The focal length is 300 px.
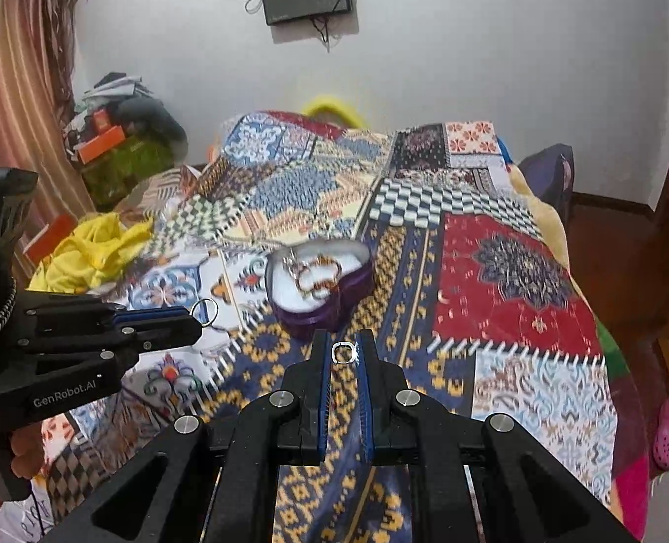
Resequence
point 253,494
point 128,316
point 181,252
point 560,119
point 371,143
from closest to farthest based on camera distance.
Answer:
1. point 253,494
2. point 128,316
3. point 181,252
4. point 371,143
5. point 560,119

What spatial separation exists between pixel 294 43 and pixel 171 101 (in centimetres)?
81.4

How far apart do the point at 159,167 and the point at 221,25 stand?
2.928 feet

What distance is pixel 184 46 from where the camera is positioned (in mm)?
1146

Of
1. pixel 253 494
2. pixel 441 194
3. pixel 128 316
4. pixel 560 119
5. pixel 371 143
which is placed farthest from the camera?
pixel 560 119

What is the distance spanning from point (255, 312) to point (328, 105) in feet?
4.23

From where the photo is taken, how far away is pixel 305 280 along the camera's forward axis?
263 millimetres

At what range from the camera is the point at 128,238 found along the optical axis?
0.54 m

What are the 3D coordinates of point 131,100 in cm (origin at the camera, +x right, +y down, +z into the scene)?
(-111.6, -93.0, 119.5)

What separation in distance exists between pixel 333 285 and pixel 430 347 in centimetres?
8.5

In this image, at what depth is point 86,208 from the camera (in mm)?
1382

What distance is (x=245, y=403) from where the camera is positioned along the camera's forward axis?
0.653 ft

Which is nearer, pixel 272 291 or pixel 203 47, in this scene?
pixel 272 291

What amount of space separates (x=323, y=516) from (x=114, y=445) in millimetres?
151

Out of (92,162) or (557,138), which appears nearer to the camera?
(557,138)

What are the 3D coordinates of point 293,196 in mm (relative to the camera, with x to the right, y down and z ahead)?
(-54, -99, 392)

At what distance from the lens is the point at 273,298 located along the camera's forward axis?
23.8 cm

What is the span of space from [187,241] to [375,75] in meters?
1.22

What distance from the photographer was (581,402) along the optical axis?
0.467ft

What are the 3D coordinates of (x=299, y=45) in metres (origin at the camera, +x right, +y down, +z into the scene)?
(-0.166, -1.036, 1.111)

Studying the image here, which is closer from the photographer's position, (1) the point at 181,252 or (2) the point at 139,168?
(1) the point at 181,252

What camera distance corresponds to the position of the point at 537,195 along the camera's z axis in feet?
3.51

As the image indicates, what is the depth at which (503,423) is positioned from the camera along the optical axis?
0.06 meters
